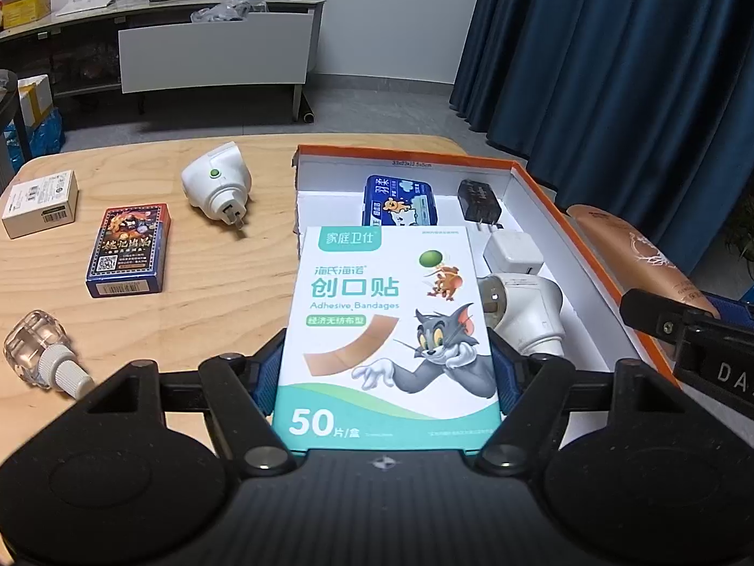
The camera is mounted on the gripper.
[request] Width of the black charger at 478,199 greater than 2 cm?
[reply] Yes
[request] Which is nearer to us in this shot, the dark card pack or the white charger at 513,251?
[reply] The dark card pack
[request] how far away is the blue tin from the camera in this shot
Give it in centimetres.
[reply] 33.6 cm
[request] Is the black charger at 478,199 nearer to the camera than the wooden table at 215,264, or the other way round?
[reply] The wooden table
